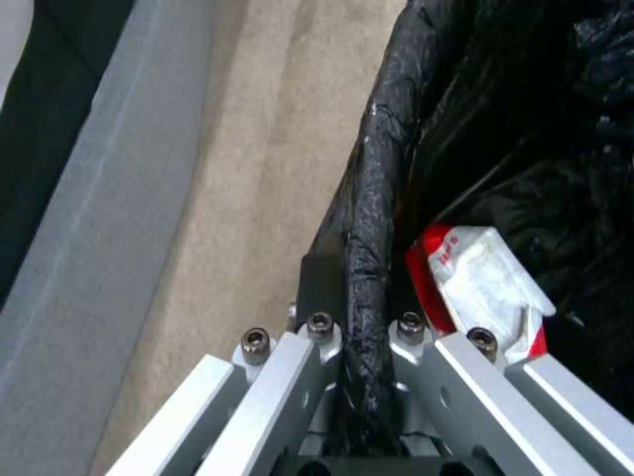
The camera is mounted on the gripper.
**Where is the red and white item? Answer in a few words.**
Inside the black plastic bag

**Which is farther from the spot the photo was taken from, the spot at pixel [248, 133] or the spot at pixel [12, 420]?**
the spot at pixel [248, 133]

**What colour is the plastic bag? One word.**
Black

**How much depth separates the trash bin at [376, 198] from the spot at pixel [354, 40]?**
21.0 in

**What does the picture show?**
A metal gripper is at the rim of a bin lined with a plastic bag, with a crumpled red and white wrapper inside and a beige floor beside it.

